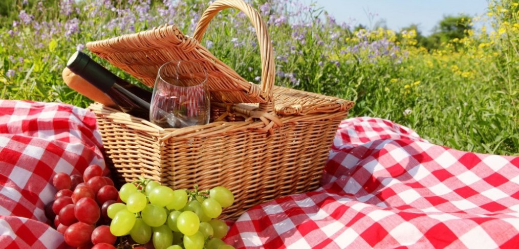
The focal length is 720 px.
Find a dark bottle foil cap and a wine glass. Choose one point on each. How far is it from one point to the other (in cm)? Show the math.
Dark bottle foil cap: pixel (91, 71), depth ≈ 99.5 cm
Wine glass: pixel (180, 95), depth ≈ 96.5 cm
Difference in the image plane ≈ 13.1 cm
Depth difference = 99.5 − 96.5 = 3.0 cm
Total distance = √(difference in the image plane² + depth difference²) = √(13.1² + 3.0²) = 13.4 cm
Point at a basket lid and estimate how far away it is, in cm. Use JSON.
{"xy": [173, 49], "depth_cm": 94.8}
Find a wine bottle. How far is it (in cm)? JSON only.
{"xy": [112, 85], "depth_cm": 103.0}
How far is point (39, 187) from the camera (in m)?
1.005
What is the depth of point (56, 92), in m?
1.479
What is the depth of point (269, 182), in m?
1.095
